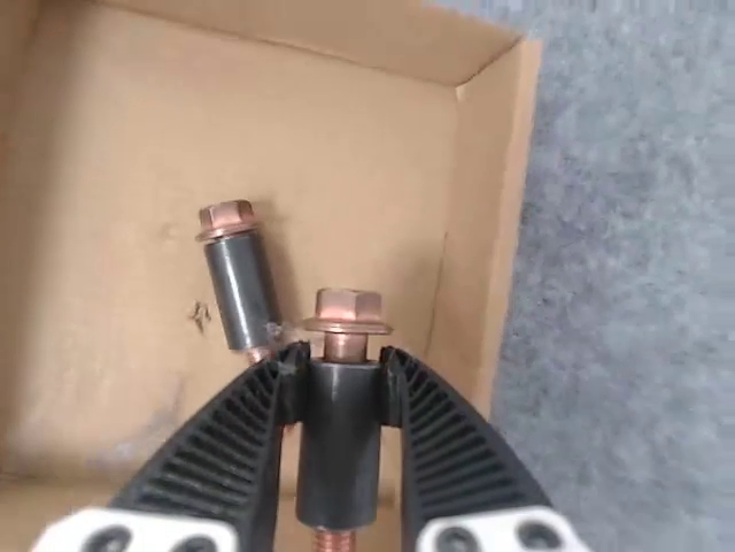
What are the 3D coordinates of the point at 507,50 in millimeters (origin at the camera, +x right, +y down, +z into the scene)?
(39, -70, 160)

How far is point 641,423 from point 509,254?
0.097 meters

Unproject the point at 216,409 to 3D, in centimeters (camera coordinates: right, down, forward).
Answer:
(-3.1, 2.5, 9.9)

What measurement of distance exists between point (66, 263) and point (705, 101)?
24.3cm

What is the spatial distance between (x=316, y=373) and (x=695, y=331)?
16.3cm

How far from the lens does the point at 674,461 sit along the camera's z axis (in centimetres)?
19.8

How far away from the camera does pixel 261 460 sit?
90 millimetres

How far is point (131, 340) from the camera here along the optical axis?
0.163 meters

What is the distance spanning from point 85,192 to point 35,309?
0.039m

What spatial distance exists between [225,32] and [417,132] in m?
0.071

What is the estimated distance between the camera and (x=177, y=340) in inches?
6.52

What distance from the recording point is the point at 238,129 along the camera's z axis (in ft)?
0.559

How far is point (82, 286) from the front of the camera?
161mm

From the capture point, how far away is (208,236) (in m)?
0.157

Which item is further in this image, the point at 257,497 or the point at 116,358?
the point at 116,358

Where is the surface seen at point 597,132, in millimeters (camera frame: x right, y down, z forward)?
(84, -55, 199)

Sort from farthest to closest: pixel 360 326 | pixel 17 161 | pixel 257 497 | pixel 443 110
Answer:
pixel 443 110 > pixel 17 161 > pixel 360 326 > pixel 257 497

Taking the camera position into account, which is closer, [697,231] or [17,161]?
[17,161]

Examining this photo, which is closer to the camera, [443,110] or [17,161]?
[17,161]

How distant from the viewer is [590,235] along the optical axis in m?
0.196

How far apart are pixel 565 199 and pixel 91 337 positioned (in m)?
0.170

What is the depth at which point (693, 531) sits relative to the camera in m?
0.198

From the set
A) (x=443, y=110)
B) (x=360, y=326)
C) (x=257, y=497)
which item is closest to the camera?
(x=257, y=497)
